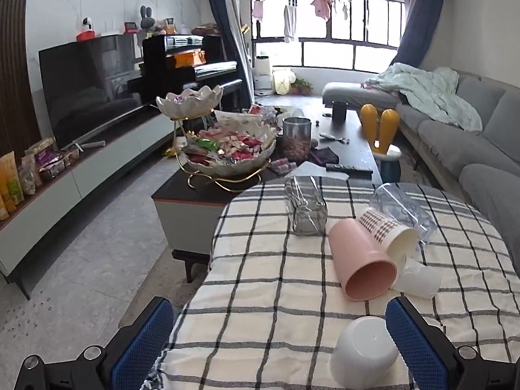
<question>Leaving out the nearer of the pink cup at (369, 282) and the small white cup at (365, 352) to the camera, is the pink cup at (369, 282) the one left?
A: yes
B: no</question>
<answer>A: yes</answer>
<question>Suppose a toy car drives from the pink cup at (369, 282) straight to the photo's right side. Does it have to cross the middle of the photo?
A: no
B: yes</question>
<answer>A: no</answer>
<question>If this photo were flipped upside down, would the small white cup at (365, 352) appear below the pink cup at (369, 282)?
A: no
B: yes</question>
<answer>A: no</answer>
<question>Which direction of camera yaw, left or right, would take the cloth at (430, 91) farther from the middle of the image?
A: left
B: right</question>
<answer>A: left</answer>
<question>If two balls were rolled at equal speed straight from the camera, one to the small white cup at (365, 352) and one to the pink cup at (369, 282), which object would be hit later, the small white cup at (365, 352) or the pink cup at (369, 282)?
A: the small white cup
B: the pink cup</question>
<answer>B: the pink cup</answer>
